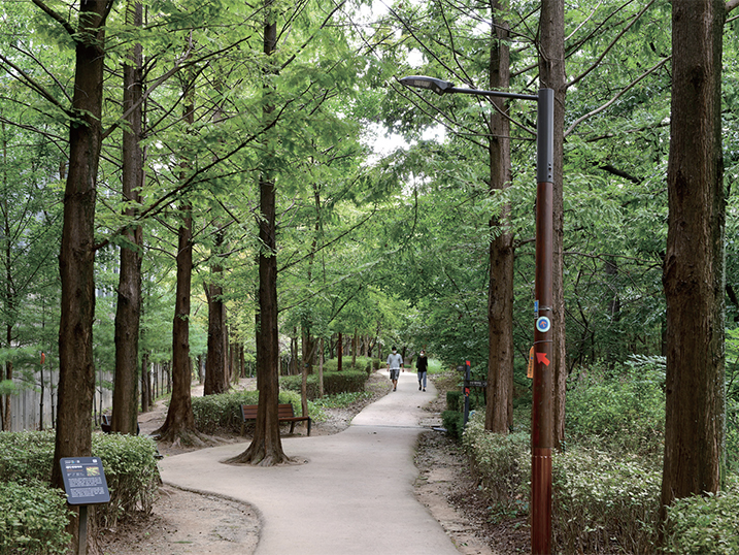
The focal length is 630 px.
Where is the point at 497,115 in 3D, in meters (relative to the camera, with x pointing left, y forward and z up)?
(-2.36, 11.71, 3.00)

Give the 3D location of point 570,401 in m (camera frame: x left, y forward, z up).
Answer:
(-3.75, 11.83, -2.32)

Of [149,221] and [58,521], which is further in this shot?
[149,221]

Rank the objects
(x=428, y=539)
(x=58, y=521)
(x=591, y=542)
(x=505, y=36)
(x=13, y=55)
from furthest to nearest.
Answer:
(x=13, y=55) > (x=505, y=36) > (x=428, y=539) > (x=591, y=542) > (x=58, y=521)

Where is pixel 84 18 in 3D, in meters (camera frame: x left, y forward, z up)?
(2.74, 6.02, 2.49)

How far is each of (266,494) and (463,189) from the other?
6087 millimetres

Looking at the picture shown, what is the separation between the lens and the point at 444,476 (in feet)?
38.1

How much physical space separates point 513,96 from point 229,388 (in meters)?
21.8

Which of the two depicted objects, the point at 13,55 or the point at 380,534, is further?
the point at 13,55

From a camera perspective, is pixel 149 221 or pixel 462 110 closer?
pixel 149 221

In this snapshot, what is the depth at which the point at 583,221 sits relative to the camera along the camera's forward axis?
9.10 m

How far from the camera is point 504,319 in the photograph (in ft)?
37.3

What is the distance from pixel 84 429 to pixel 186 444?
31.8 ft

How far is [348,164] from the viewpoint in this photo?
573 inches

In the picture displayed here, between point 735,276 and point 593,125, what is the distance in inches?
169

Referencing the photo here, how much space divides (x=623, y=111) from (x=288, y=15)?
28.7ft

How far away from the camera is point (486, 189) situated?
11.1 meters

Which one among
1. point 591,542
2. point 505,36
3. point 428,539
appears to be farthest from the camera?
point 505,36

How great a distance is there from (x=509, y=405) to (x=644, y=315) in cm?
511

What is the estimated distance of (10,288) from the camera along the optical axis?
1348cm

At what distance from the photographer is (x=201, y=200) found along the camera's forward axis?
7.16 meters

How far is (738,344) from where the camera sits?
730 cm

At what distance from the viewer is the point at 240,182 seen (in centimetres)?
717
